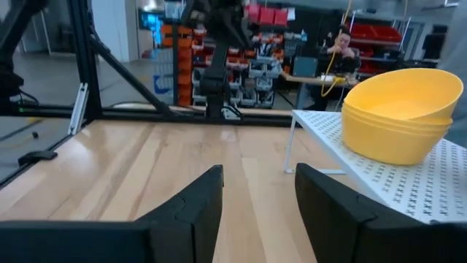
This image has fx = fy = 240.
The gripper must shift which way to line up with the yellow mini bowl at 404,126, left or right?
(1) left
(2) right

2

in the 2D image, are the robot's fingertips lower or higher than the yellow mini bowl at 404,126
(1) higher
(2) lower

2

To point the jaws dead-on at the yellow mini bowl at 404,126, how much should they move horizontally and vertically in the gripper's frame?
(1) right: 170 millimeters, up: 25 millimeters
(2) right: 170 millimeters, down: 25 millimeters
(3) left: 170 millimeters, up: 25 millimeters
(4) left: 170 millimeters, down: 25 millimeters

2

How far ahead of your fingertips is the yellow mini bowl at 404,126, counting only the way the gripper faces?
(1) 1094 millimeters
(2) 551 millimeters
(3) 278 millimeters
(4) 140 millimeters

4

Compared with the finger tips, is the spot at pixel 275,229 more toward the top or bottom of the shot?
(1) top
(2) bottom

2

